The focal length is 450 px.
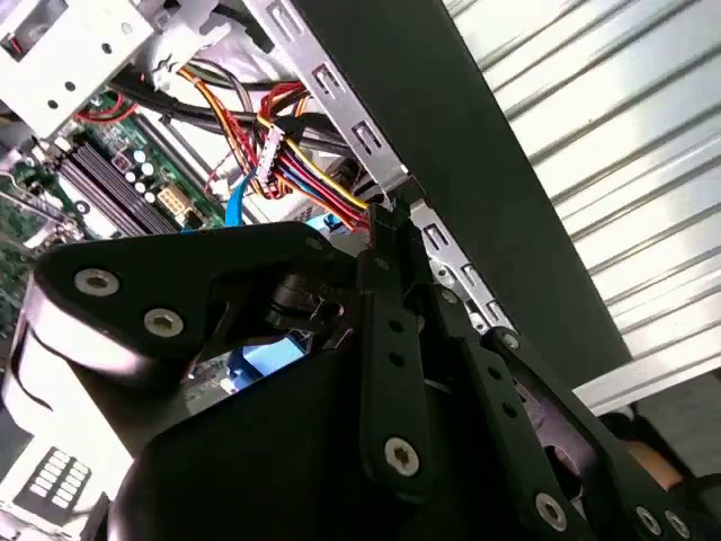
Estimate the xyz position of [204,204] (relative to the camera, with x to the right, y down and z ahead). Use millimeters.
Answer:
(-112, -46, 321)

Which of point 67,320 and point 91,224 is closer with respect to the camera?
point 67,320

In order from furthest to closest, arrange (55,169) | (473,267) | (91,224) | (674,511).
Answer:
(91,224) → (55,169) → (473,267) → (674,511)

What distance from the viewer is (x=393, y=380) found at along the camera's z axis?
0.08 metres

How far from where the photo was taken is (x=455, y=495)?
0.231 ft

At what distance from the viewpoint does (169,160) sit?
0.31 meters

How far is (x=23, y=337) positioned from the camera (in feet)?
0.23

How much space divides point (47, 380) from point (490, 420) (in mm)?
74

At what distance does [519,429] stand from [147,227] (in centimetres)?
30.3

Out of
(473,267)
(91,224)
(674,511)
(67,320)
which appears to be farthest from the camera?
(91,224)

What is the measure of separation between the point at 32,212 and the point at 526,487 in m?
0.36

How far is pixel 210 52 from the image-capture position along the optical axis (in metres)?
0.27

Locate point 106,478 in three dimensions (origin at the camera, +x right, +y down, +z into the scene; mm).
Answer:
(-39, 33, 68)

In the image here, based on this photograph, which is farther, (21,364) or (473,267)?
(473,267)

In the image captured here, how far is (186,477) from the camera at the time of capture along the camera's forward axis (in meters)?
0.06

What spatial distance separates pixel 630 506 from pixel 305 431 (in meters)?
0.06

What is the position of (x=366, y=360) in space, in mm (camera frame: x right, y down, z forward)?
(1, 16, 80)

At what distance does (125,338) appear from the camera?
64mm

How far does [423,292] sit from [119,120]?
0.26 meters

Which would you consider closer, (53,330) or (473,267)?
(53,330)

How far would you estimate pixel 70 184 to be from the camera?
0.983 feet

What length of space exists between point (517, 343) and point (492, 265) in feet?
0.24

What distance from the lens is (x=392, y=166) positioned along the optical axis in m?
0.17
